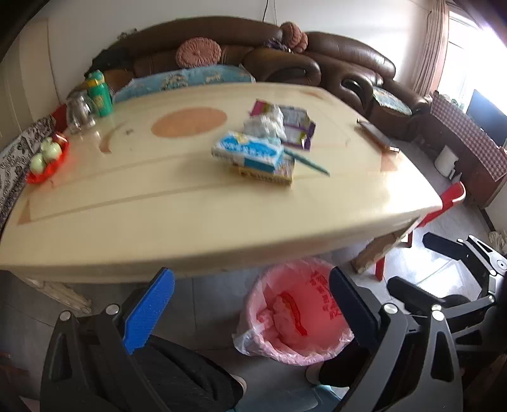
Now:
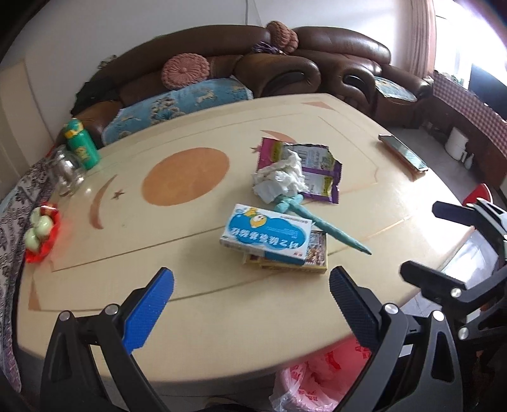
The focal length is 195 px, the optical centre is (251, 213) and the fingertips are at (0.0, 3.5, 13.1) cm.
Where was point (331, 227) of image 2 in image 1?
[299, 155]
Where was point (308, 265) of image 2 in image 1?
[277, 175]
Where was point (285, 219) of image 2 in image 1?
[264, 143]
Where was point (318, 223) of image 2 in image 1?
[289, 153]
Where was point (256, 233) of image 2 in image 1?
[240, 146]
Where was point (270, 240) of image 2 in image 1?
[250, 151]
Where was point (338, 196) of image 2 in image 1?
[309, 145]
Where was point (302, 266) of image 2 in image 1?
[272, 175]
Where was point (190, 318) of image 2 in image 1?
[176, 205]
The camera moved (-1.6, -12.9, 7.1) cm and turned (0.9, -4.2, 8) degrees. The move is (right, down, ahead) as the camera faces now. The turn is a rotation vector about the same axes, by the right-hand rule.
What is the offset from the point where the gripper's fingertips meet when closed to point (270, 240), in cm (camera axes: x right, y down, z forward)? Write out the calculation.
Same point in image 1: (250, 151)
Lens distortion: small
Corrected for the turn = (250, 151) rotated by (-0.9, 4.2, -8) degrees = (256, 154)
Parallax in y = 154 − 240 = -86 px
Pixels from centre = 154 − 213 = -59 px
Depth = (focal length × move down − pixels from centre × move ahead) ÷ parallax = (195 × (-12.9) − (-59) × 7.1) ÷ (-86) = (-2515.5 − (-418.9)) ÷ (-86) = -2096.6 ÷ (-86) = 24.4 cm
Right of the camera = (x − centre x) × depth ÷ focal length = (270 − 251) × 24.4 ÷ 195 = 2.4 cm
Down from the camera = (y − centre y) × depth ÷ focal length = (240 − 213) × 24.4 ÷ 195 = 3.4 cm
Offset = (right, down, depth) − fingertips = (2.4, 3.4, 24.4) − (0.0, 3.5, 13.1) = (2.4, -0.1, 11.3) cm
Between the fingers? no
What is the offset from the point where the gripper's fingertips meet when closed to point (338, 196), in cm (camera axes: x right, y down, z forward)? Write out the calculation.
Same point in image 1: (309, 145)
Lens distortion: too large to triangulate
Depth ≈ 31.5 cm
Right of the camera ≈ 15.2 cm
Down from the camera ≈ -3.0 cm
Offset = (right, down, depth) − fingertips = (15.2, -3.0, 31.5) − (0.0, 3.5, 13.1) = (15.2, -6.5, 18.4) cm
Between the fingers? no
